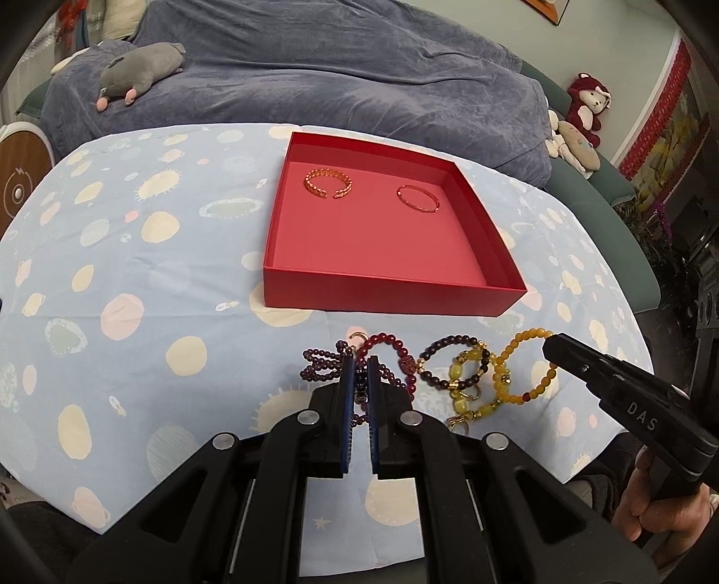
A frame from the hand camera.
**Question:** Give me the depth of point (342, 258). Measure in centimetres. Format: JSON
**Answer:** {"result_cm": 27}

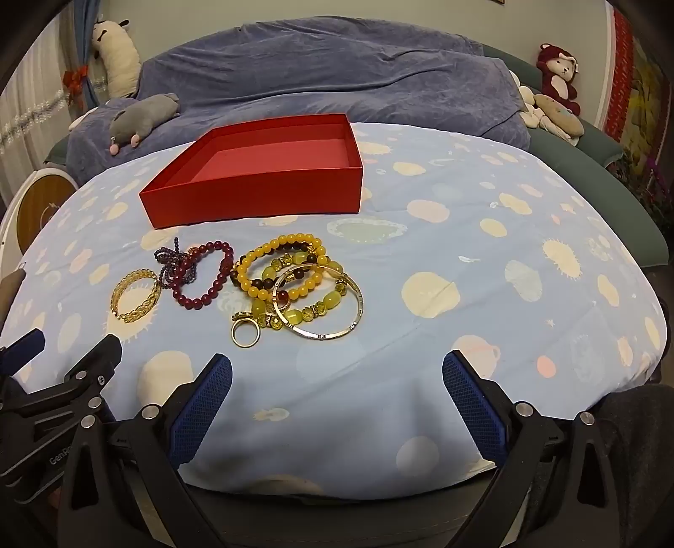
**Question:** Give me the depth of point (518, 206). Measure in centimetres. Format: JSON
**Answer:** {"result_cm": 28}

